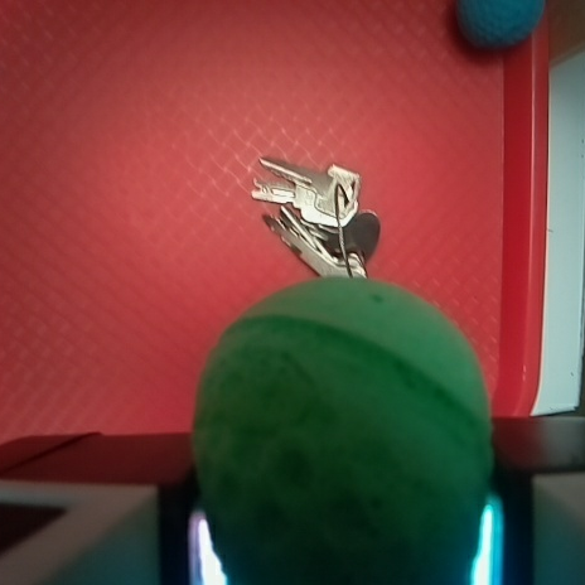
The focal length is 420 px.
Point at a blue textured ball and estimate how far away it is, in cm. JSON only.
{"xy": [491, 24], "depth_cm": 17.7}
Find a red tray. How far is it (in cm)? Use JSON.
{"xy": [110, 125], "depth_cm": 17.8}
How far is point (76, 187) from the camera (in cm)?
18.1
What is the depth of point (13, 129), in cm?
17.1
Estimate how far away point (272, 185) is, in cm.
19.4
